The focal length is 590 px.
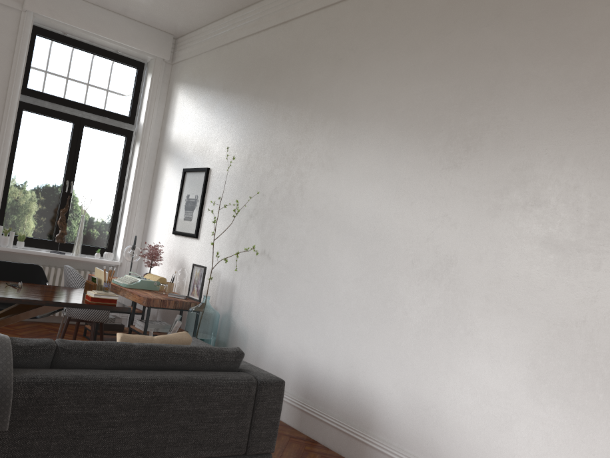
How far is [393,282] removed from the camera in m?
4.23

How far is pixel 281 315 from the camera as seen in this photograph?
5210 millimetres

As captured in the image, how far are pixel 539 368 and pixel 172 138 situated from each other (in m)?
5.66

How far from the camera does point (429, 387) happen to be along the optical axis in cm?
383

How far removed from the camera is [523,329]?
133 inches

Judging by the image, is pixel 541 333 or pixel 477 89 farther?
pixel 477 89

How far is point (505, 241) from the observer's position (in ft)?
11.7

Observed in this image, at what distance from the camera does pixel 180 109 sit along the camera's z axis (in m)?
7.61

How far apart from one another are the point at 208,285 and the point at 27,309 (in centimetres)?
171

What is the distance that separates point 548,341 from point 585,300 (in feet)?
1.00

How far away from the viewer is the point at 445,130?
407cm

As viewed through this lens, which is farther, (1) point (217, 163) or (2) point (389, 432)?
(1) point (217, 163)

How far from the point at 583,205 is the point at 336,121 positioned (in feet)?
7.62

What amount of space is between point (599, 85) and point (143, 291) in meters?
4.59

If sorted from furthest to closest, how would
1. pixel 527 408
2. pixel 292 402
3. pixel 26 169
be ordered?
1. pixel 26 169
2. pixel 292 402
3. pixel 527 408

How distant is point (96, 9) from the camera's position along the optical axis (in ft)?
23.8

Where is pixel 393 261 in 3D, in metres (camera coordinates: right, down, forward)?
(0.64, 0.23, 4.26)

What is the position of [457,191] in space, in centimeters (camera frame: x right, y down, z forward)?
(100, -24, 391)

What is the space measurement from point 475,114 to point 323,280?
5.83ft

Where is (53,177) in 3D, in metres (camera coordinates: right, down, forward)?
(-3.20, -0.66, 7.46)

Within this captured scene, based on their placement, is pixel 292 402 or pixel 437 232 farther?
pixel 292 402

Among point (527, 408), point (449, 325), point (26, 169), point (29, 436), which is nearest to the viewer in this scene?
point (29, 436)

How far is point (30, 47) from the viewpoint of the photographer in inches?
283
